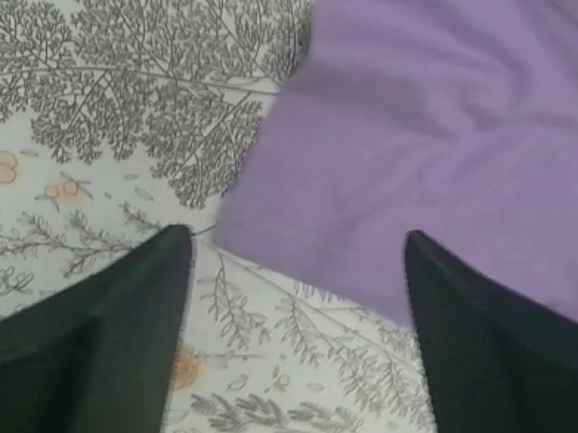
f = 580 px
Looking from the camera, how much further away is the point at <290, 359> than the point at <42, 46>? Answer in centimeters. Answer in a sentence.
Along the optical axis, the point at <290, 359> is offset behind the point at <42, 46> by 5.5 cm.
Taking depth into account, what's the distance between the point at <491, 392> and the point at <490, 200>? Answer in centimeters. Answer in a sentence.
The distance of the point at <491, 392> from the point at <490, 200> is about 19.6 cm.
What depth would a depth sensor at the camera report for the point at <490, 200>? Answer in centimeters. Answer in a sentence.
From where the picture was taken, the point at <490, 200> is about 26.3 cm away.
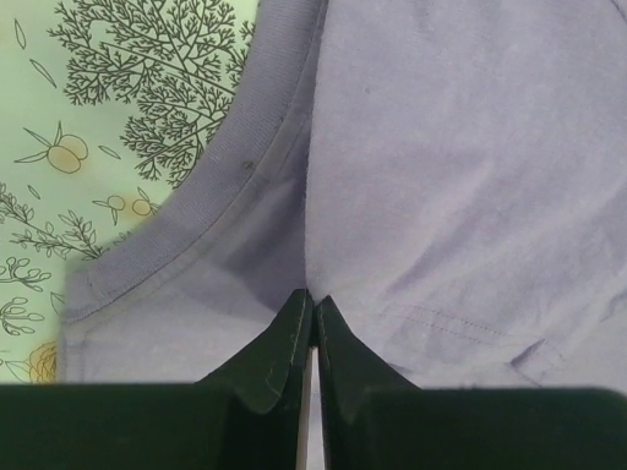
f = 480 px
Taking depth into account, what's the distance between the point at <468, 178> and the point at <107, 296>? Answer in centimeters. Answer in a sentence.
The distance of the point at <468, 178> from the point at <107, 296> is about 14.9 cm.
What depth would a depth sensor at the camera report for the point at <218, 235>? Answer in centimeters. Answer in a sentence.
From where the picture was taken, the point at <218, 235> is about 18.7 cm away.
